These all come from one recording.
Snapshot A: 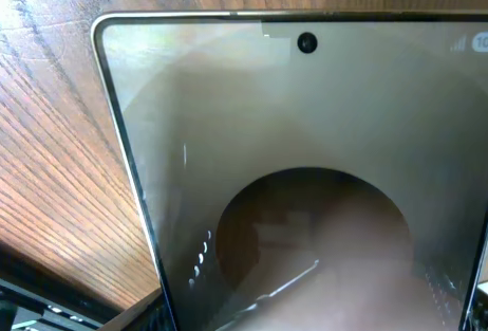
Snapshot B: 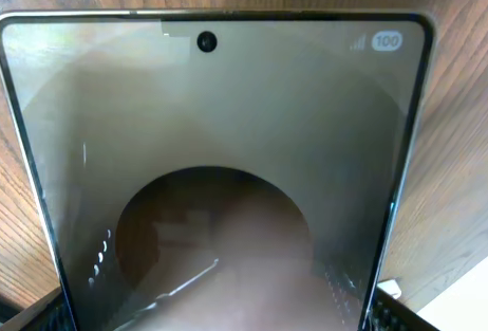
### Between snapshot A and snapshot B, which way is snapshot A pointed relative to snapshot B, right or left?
left

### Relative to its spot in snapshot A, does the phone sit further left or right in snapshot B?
left

